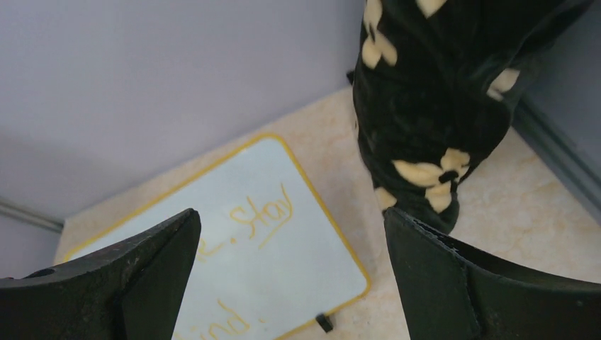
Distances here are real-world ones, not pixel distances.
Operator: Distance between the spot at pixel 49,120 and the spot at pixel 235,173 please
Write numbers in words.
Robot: Fifty-three centimetres
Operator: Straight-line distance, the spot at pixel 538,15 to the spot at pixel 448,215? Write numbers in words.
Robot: Thirty centimetres
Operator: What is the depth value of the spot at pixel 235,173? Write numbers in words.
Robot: Thirty-nine centimetres
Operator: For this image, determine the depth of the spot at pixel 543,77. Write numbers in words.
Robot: Forty-eight centimetres
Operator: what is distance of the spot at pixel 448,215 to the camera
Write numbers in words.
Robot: Forty-seven centimetres
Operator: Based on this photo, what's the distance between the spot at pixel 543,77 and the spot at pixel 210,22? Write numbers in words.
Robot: Fifty-seven centimetres
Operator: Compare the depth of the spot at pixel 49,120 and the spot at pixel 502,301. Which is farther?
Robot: The spot at pixel 49,120
